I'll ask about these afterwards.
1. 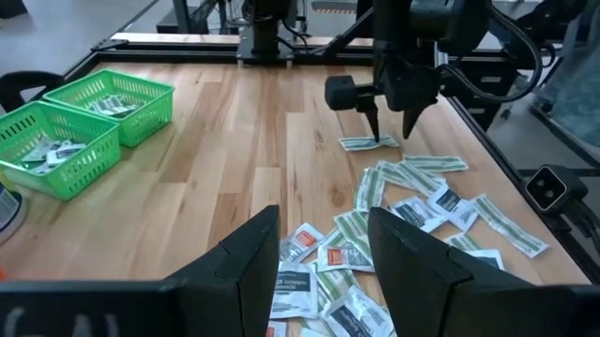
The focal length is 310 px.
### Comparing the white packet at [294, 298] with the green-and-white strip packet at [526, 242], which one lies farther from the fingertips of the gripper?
the green-and-white strip packet

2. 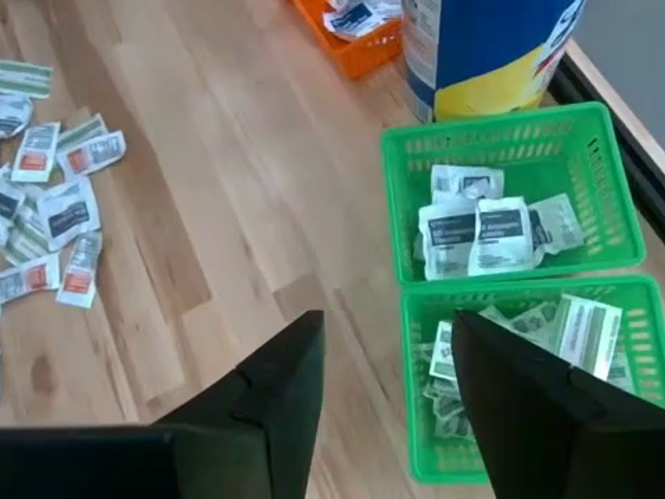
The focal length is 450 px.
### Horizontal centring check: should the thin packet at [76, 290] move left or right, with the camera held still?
right

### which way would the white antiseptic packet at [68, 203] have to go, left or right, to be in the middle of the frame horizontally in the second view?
right

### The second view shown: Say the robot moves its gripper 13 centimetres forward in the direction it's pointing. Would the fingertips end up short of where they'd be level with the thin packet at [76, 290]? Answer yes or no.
yes

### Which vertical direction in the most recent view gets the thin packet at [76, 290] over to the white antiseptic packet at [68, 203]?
up

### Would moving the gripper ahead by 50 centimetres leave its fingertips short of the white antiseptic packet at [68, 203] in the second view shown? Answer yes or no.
no

